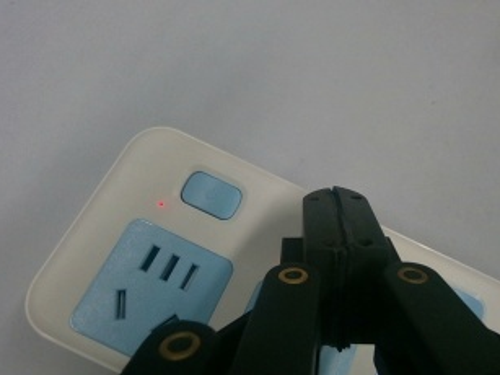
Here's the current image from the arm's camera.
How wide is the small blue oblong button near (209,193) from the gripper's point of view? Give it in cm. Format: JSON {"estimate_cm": 1.2}
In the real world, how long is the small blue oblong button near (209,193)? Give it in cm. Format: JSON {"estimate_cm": 1.8}
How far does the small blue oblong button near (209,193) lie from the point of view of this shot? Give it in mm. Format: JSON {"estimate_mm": 114}
